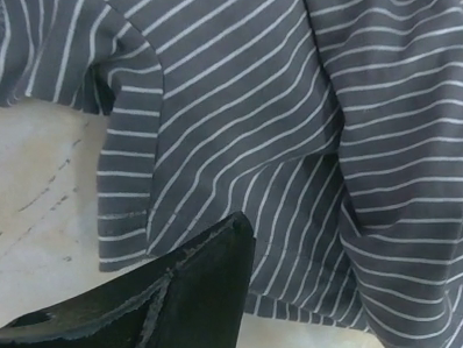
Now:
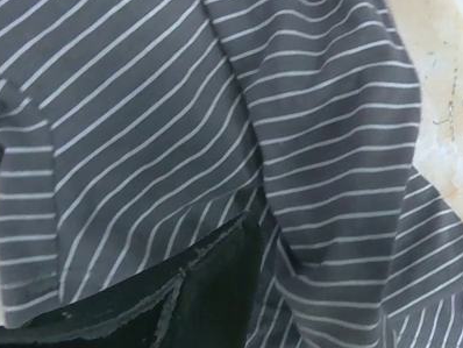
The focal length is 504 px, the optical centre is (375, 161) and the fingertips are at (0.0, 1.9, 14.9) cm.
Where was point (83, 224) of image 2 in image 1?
[178, 167]
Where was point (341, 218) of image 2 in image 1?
[418, 181]
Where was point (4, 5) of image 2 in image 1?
out of view
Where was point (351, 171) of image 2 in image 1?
[430, 140]
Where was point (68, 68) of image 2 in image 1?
[186, 19]
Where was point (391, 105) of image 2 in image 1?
out of view
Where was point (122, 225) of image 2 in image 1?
[209, 173]
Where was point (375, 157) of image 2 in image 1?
[453, 129]
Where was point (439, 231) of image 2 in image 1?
out of view
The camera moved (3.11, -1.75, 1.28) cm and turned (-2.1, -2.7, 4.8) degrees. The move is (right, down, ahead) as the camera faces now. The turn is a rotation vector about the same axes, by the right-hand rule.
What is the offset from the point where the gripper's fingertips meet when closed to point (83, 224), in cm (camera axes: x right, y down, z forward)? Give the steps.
Same point in image 1: (178, 167)
Lens distortion: small
With the camera's turn undone = (178, 167) rotated by (2.1, 2.7, -4.8) degrees = (205, 164)
Parallax in x = 205 - 83 = 122 px
Pixels from centre = 205 - 375 = -170 px
Depth = (focal length * move right - pixels from centre * move ahead) / parallax = (504 * 3.11 - (-170) * 1.28) / 122 = (1567.44 - (-217.6)) / 122 = 1785.04 / 122 = 14.6 cm
Right of the camera = (x - centre x) * depth / focal length = (83 - 375) * 14.6 / 504 = -8.5 cm
Down from the camera = (y - centre y) * depth / focal length = (224 - 161) * 14.6 / 504 = 1.8 cm
From the fingertips = (right, down, depth) - fingertips = (-8.5, 1.8, 14.6) - (0.0, 1.9, 14.9) = (-8.5, -0.1, -0.3) cm
Would closing now pinch that exact spot? no
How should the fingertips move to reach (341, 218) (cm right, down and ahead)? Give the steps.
Same point in image 1: (418, 181)
Lens distortion: small
With the camera's turn undone = (418, 181) rotated by (2.1, 2.7, -4.8) degrees = (443, 158)
Parallax in x = 443 - 341 = 102 px
Pixels from centre = 443 - 375 = 68 px
Depth = (focal length * move right - pixels from centre * move ahead) / parallax = (504 * 3.11 - 68 * 1.28) / 102 = (1567.44 - 87.04) / 102 = 1480.4 / 102 = 14.5 cm
Right of the camera = (x - centre x) * depth / focal length = (341 - 375) * 14.5 / 504 = -1.0 cm
Down from the camera = (y - centre y) * depth / focal length = (218 - 161) * 14.5 / 504 = 1.6 cm
From the fingertips = (right, down, depth) - fingertips = (-1.0, 1.6, 14.5) - (0.0, 1.9, 14.9) = (-1.0, -0.3, -0.4) cm
Would closing now pinch that exact spot? yes
